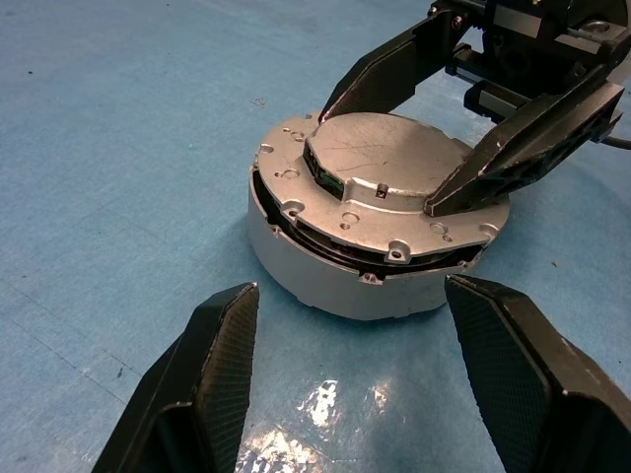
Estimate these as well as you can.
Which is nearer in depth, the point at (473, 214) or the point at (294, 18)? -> point at (473, 214)
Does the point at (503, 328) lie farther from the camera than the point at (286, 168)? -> No.
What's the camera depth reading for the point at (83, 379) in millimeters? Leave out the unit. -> 112
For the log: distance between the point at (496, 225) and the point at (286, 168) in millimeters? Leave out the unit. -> 70
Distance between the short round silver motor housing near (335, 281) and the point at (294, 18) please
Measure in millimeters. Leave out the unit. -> 314
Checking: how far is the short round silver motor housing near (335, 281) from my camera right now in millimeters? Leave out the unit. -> 119
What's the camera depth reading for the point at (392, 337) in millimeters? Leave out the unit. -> 136
